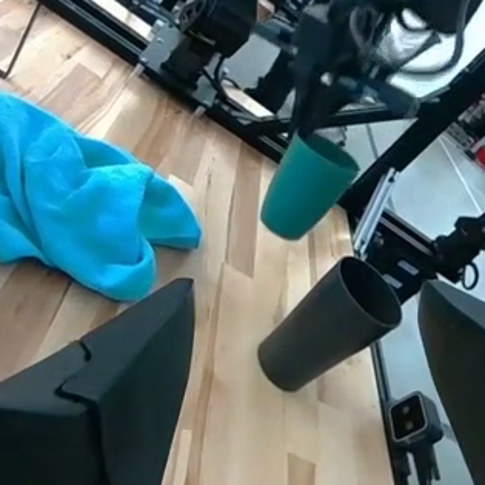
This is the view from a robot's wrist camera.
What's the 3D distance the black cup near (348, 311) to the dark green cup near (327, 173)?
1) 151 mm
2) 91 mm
1
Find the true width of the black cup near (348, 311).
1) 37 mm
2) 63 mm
2
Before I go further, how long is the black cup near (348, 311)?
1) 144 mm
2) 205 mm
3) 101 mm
1
